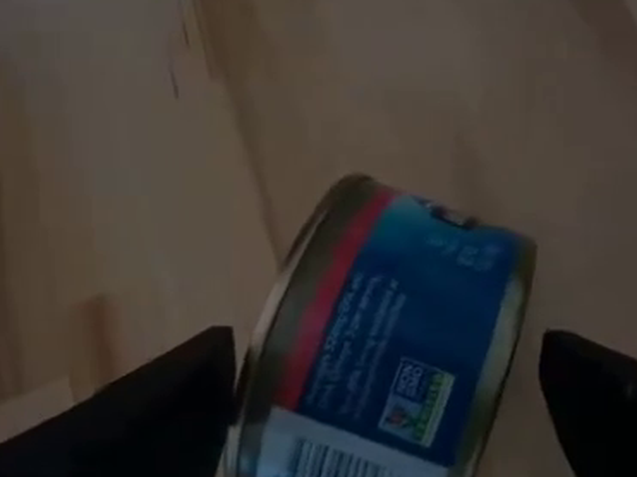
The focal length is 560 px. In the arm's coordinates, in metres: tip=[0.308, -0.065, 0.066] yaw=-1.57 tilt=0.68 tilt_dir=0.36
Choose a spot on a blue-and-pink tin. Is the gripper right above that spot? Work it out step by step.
Blue-and-pink tin: at (378, 376)
Going straight down, the gripper lands at: (398, 359)
Offset right in the picture ≈ -0.001 m
Offset up in the picture ≈ -0.005 m
Picture right, in the arm's axes = (cos(yaw), sin(yaw)) = (cos(-1.57), sin(-1.57)) = (0.001, -1.000)
Picture up, in the arm's axes = (-sin(yaw), cos(yaw)) = (1.000, 0.001)
Move = offset right * picture right + offset up * picture up = -0.001 * (0.001, -1.000) + (-0.005) * (1.000, 0.001) = (-0.005, 0.001) m
Goal = tip + move = (0.308, -0.065) + (-0.005, 0.001) = (0.303, -0.064) m
Length of the move = sqrt((-0.005)^2 + 0.001^2) = 0.005 m
Lined up (within 0.02 m)? 0.005 < 0.02, so yes
